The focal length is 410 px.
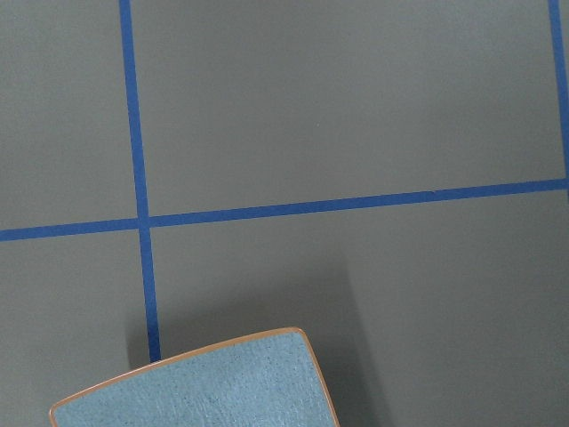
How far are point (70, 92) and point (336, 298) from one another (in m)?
0.311

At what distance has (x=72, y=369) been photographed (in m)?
0.377

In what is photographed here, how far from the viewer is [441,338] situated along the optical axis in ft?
1.271

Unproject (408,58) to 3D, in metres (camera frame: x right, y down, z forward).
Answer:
(0.117, -0.148, 0.388)

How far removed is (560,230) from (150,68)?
16.33 inches

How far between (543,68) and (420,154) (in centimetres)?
14.5

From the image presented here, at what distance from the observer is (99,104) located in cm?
38.0

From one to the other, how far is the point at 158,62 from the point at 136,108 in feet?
0.156

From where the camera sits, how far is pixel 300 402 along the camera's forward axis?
0.328 m

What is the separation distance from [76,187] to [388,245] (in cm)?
29.4

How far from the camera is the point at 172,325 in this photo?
380 millimetres

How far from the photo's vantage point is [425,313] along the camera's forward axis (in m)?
0.387

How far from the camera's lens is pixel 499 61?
39.1 cm

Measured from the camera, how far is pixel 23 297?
0.377 m

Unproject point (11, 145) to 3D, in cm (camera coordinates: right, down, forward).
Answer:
(-25.1, -6.4, 37.7)

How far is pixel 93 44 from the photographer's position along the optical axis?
1.248 ft

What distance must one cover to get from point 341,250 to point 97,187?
9.18 inches

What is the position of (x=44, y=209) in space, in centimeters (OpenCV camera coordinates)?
(-22.1, -0.5, 37.8)
